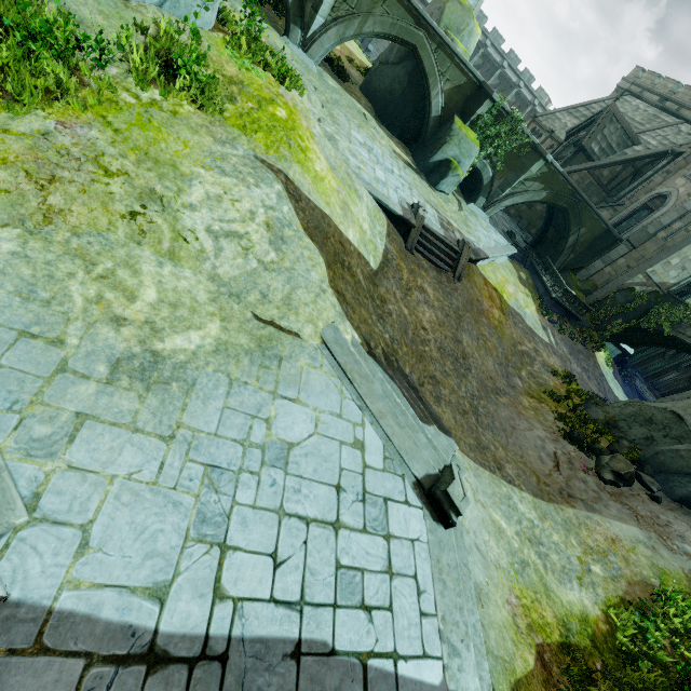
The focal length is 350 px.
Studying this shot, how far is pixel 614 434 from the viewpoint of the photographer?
15320 mm

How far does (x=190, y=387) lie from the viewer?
15.4 feet

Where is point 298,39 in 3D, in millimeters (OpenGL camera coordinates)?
(-2360, 15379, -17359)

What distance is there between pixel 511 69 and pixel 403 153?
1695 inches

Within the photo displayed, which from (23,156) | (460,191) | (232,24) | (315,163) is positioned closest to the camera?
(23,156)

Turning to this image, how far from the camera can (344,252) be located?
9594 millimetres

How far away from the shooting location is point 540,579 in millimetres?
7773

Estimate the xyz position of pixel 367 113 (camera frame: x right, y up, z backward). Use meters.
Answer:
(1.28, 13.44, -20.05)

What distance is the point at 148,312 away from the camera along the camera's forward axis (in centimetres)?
491

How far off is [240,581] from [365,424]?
3.12m

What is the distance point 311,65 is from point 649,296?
2798 centimetres

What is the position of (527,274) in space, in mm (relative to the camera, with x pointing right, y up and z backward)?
(13806, 5367, -26219)

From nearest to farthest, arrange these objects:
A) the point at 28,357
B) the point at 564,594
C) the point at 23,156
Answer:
the point at 28,357, the point at 23,156, the point at 564,594

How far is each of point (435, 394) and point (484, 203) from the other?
18.6 meters

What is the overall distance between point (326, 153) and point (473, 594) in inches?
479

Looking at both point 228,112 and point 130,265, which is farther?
point 228,112

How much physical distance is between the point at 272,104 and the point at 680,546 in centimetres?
1669

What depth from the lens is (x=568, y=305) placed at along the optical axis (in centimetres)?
2528

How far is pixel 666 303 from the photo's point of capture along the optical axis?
25.4 metres

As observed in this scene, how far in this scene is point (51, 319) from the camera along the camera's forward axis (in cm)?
411

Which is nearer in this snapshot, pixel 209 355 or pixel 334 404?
pixel 209 355

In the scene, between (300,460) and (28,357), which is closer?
(28,357)

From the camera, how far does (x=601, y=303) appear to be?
87.0 ft
